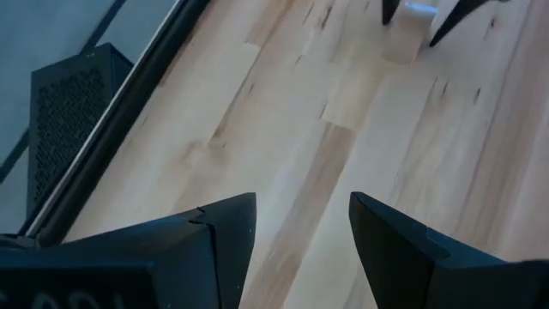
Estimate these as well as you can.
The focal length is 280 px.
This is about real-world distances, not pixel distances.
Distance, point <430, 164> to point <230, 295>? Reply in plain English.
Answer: About 21.7 centimetres, straight-line.
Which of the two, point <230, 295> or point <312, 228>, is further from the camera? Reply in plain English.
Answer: It would be point <312, 228>.
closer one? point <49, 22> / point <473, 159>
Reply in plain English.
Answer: The nearer one is point <473, 159>.
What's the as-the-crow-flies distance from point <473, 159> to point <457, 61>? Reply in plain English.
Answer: Best guess: 9.5 centimetres.
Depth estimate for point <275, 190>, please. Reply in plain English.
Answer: Roughly 25.3 centimetres from the viewpoint.
